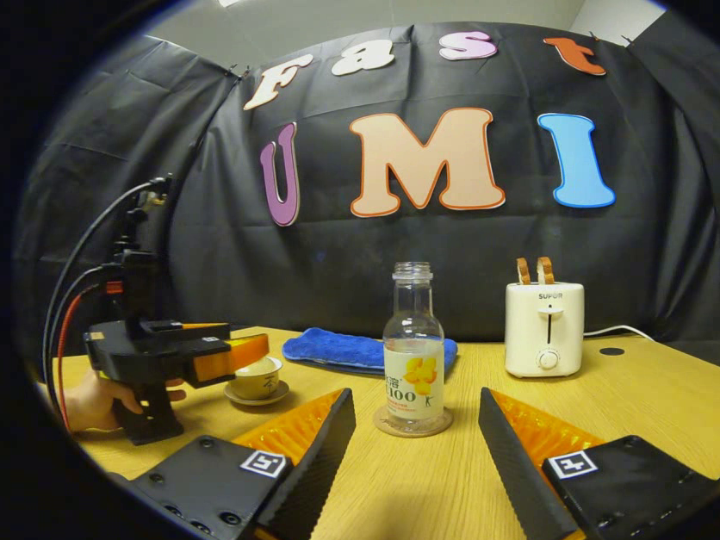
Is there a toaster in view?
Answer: Yes.
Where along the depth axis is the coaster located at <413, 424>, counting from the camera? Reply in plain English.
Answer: Somewhere near 26.1 centimeters.
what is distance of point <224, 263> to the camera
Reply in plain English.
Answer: 89.8 centimeters.
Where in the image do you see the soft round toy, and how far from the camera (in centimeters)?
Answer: This image doesn't seem to have a soft round toy in it.
